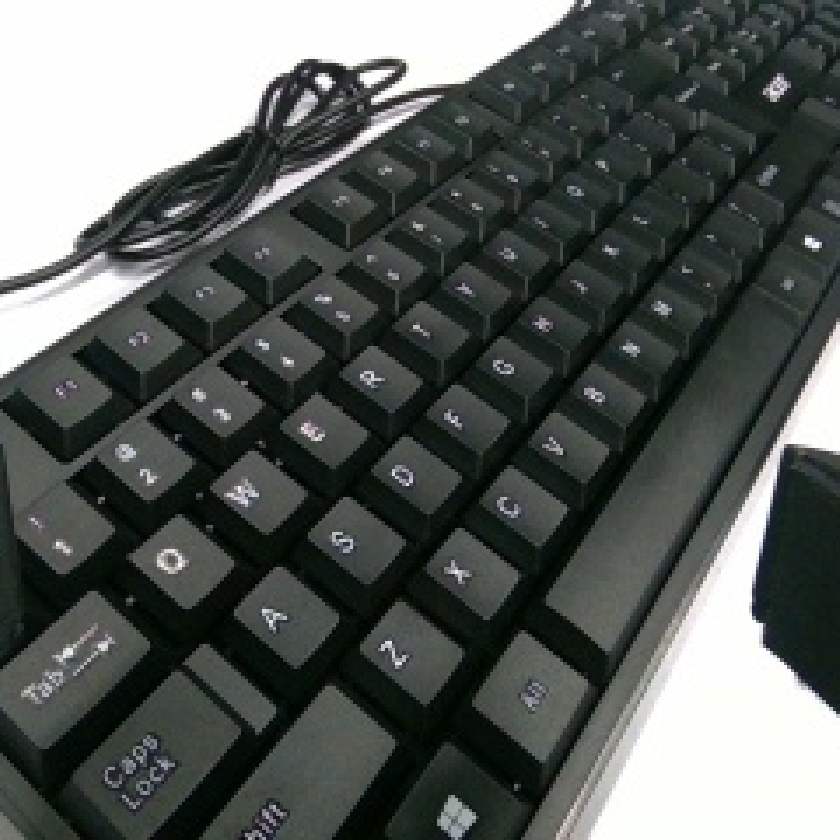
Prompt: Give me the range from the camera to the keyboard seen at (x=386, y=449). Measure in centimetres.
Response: 15.2 cm.

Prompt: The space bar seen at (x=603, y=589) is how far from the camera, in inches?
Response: About 5.4 in from the camera.

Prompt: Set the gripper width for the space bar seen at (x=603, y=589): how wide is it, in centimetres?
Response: My estimate is 1.5 cm.

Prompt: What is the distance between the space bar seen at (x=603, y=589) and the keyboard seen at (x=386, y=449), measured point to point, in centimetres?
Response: Just about 4.8 cm.

